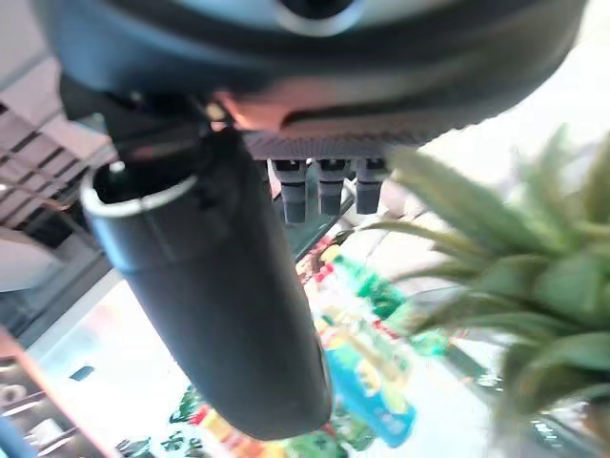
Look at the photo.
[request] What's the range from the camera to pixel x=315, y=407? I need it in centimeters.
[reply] 10.0cm
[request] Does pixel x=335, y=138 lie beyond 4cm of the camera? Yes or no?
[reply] yes
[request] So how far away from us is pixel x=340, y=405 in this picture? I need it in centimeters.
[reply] 37.8cm
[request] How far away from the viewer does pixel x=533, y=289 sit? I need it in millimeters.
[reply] 147mm
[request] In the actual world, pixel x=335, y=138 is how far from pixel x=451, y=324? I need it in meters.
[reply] 0.149m
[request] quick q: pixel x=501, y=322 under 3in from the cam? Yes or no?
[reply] no
